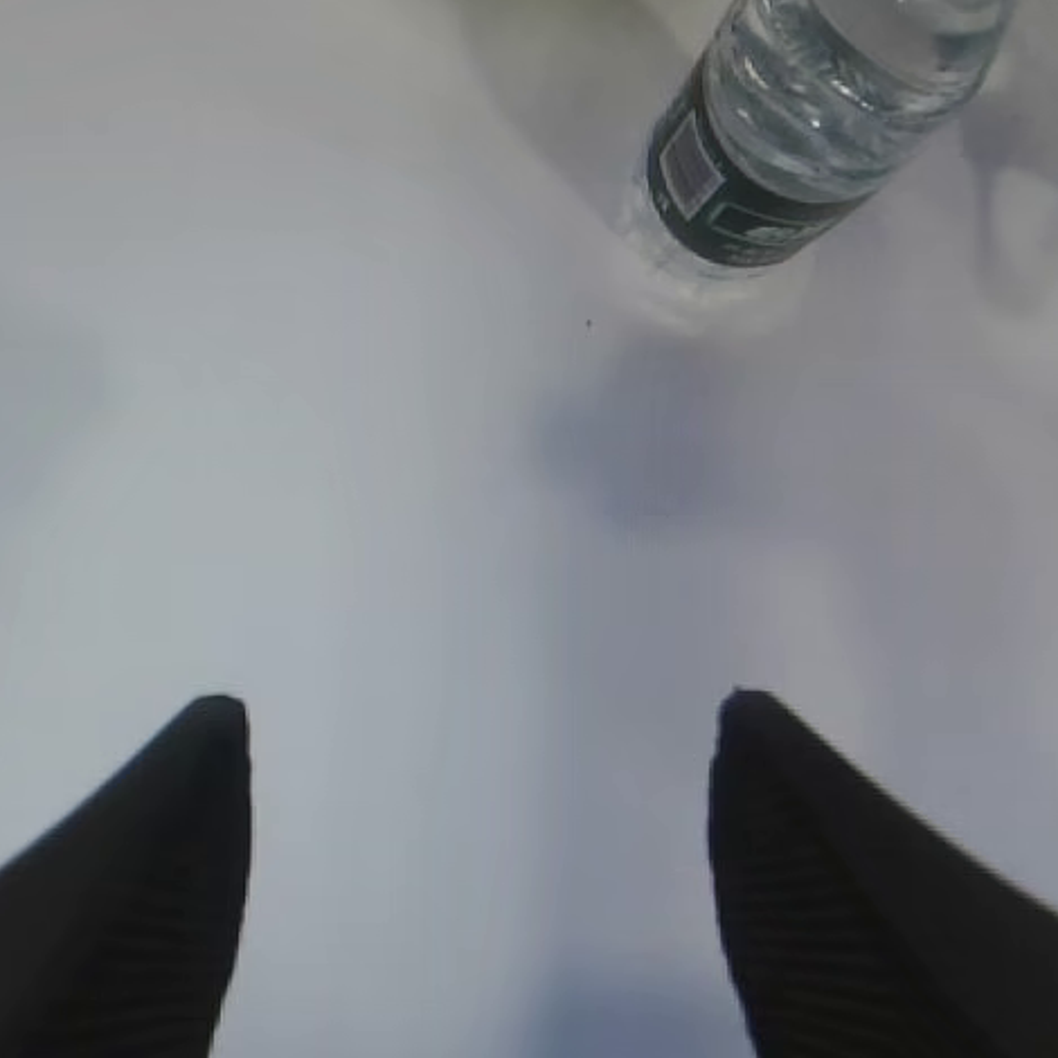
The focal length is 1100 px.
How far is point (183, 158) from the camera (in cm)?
34.9
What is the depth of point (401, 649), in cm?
33.7
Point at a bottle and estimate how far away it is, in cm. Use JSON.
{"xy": [827, 77], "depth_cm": 25.1}
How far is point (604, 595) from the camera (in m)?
0.346
